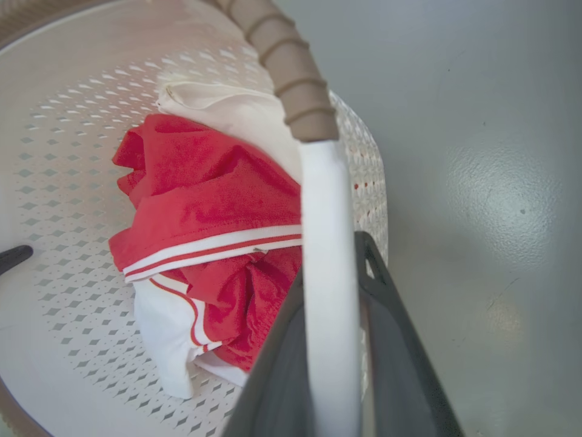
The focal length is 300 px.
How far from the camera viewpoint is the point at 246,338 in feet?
0.58

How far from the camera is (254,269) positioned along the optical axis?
0.561ft

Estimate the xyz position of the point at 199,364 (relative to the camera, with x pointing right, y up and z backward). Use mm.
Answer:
(-58, -94, -197)

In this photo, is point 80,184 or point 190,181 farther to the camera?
point 80,184

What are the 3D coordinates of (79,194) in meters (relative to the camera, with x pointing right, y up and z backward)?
(-0.164, 0.019, -0.248)

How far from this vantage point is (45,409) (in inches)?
7.10

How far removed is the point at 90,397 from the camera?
0.20 metres

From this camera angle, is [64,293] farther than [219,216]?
Yes

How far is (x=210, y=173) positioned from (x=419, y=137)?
0.14m

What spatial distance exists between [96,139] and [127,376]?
0.568 feet

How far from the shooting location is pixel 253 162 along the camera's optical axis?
0.570 ft

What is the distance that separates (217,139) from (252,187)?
0.115 ft

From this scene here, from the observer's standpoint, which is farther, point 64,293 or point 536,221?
point 64,293

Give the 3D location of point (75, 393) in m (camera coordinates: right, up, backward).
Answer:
(-0.134, -0.110, -0.195)

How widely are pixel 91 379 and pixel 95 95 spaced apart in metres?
0.19

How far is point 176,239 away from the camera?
6.77 inches

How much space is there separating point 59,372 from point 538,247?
323mm

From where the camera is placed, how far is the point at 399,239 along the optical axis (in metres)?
0.21

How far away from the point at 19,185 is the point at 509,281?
1.121 ft

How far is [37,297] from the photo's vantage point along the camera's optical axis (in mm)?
231

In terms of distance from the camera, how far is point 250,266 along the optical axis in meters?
0.17
